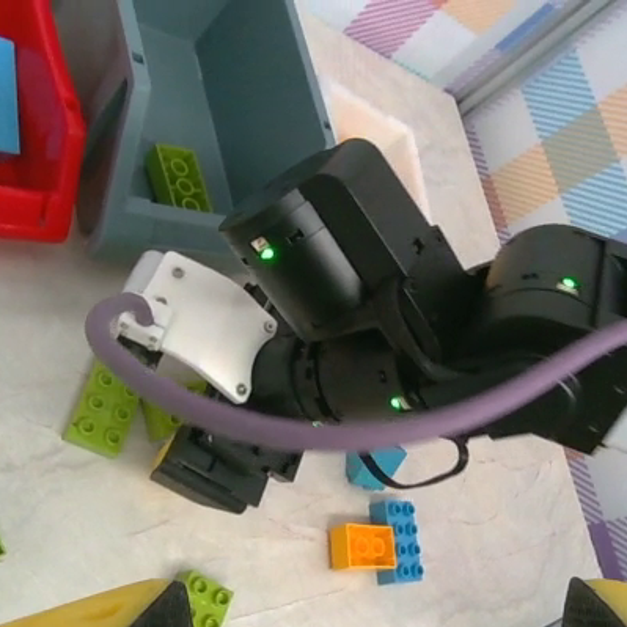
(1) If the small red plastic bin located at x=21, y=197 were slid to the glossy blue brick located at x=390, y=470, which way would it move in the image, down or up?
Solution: down
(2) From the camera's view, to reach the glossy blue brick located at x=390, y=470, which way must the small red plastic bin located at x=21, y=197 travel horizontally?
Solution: right
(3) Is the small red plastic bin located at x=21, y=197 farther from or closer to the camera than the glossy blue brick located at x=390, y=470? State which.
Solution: closer
